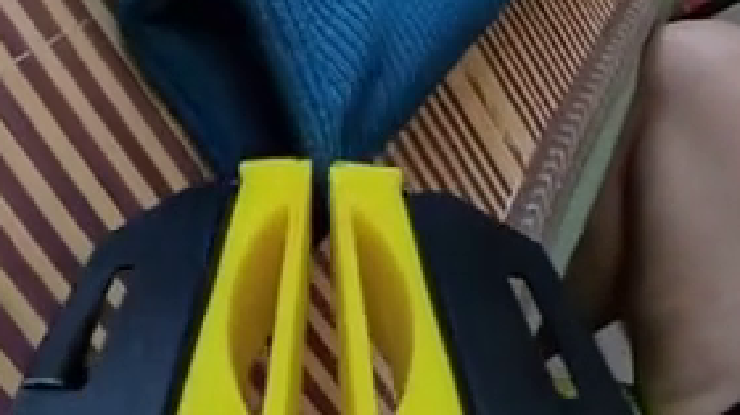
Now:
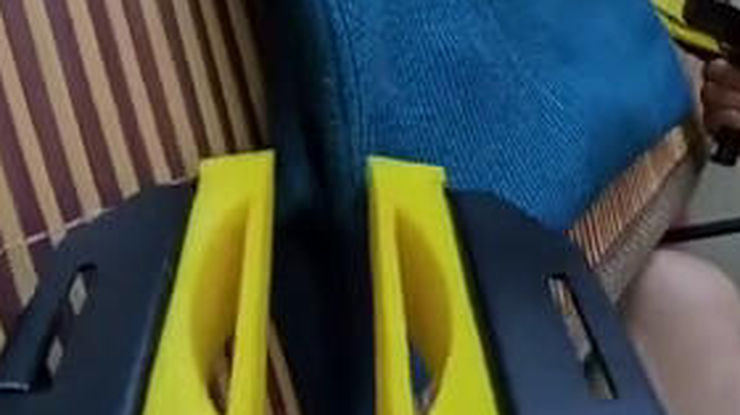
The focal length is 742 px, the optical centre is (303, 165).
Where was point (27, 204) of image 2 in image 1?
out of view
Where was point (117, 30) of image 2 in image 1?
out of view
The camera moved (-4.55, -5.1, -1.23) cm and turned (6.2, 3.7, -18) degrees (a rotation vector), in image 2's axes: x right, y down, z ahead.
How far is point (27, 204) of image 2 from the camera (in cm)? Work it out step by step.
Same point in image 1: out of view, so can't triangulate
Estimated depth ≈ 21.7 cm
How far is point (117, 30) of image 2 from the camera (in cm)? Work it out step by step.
Same point in image 1: out of view, so can't triangulate
Estimated depth ≈ 25.1 cm
